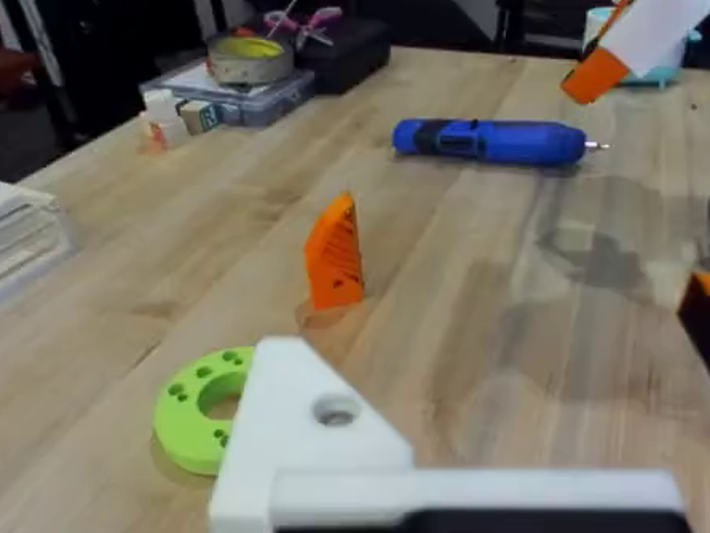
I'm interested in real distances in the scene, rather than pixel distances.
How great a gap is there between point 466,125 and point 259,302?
30.2cm

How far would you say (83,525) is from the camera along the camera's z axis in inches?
12.76

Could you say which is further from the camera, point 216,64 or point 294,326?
point 216,64

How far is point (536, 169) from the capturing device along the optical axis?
1.964 ft

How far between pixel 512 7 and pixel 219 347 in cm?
166.0

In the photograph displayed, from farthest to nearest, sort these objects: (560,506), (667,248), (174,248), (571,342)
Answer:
(174,248) > (667,248) > (571,342) > (560,506)

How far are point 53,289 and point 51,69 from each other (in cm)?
246.7

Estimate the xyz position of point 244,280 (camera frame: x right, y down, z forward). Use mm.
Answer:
(-89, 11, 489)

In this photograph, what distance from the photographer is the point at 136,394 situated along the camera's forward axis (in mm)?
397

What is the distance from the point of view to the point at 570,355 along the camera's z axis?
1.268 ft

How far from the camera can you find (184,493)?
0.332 m

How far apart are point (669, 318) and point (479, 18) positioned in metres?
2.013

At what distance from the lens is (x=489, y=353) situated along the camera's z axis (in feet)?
1.298

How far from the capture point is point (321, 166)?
0.642 metres

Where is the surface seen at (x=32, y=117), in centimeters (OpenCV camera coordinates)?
(-169.6, -79.1, 326.8)

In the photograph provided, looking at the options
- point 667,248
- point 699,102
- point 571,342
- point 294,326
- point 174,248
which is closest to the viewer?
point 571,342

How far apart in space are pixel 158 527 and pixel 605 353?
0.963 ft

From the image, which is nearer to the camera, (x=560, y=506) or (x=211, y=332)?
(x=560, y=506)

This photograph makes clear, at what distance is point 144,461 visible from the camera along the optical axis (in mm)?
353

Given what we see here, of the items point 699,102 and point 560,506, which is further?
point 699,102

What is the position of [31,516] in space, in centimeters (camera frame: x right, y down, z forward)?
(-17.4, 13.5, 33.2)

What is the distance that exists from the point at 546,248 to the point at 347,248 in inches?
7.18

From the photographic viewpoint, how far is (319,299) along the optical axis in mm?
443
